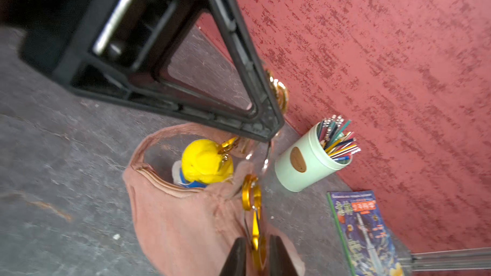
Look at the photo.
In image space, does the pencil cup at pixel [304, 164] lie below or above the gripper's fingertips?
In the shot, the pencil cup at pixel [304, 164] is above the gripper's fingertips.

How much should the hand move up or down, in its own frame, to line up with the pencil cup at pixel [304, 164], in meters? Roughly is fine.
Move the gripper 0.13m down.

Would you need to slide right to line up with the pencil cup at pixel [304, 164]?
yes

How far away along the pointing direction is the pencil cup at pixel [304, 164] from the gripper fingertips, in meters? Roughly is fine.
Still 0.28m.

